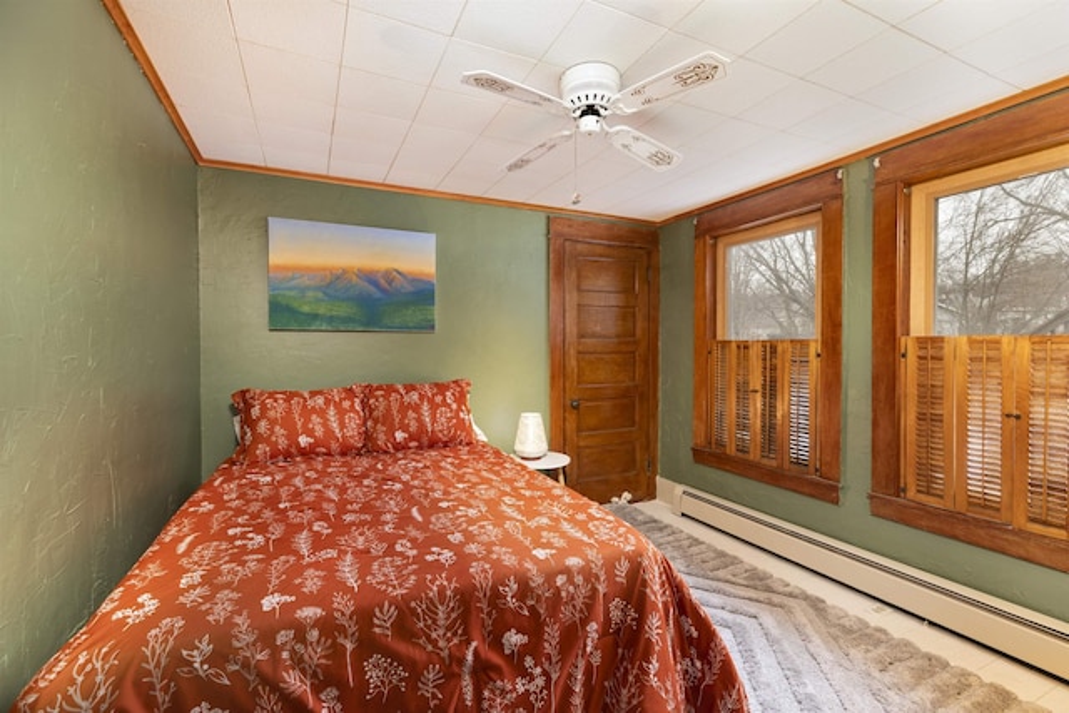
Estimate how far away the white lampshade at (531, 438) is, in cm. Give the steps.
Edge pixels: (531, 411), (531, 459)
Real size ≈ 32.9 cm
Size in the image = 459 − 411 = 48 px
Focal length ≈ 480 px
Depth = focal length × real size / size in the image = 480 × 32.9 / 48 = 329.0 cm
